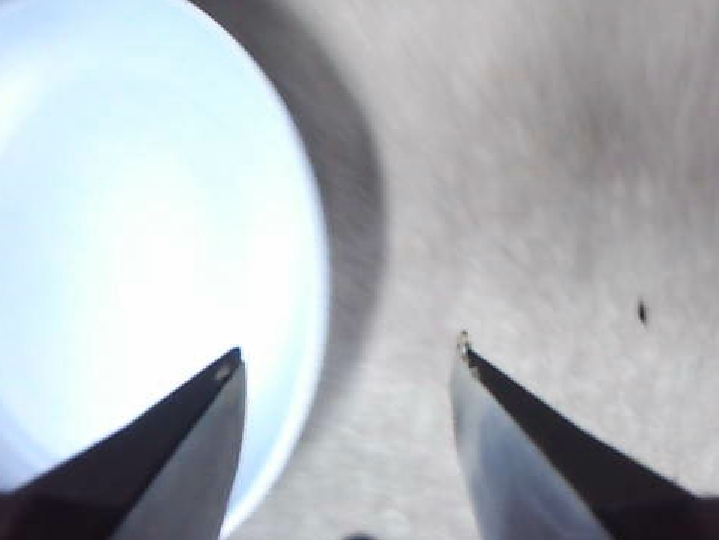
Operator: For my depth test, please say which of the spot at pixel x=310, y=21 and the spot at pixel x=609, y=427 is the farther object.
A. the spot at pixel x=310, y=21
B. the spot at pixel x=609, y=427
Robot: A. the spot at pixel x=310, y=21
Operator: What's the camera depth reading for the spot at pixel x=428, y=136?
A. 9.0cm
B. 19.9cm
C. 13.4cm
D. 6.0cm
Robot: B. 19.9cm
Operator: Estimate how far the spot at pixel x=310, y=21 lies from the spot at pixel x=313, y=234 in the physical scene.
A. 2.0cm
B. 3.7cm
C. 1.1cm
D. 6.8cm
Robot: D. 6.8cm
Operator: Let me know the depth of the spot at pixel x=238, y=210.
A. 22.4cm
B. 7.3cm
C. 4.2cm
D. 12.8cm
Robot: A. 22.4cm
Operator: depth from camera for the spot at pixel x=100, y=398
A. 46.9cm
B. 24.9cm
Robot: B. 24.9cm
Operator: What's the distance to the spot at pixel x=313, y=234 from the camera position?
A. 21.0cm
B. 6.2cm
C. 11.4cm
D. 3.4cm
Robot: A. 21.0cm
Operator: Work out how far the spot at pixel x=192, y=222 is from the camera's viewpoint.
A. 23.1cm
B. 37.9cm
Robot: A. 23.1cm
